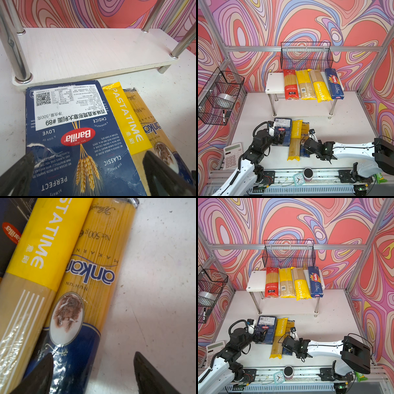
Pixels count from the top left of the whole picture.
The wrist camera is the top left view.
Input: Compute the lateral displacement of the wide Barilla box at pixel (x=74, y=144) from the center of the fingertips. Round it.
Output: left by 2 centimeters
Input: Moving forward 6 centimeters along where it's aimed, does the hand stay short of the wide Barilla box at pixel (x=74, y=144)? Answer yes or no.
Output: no
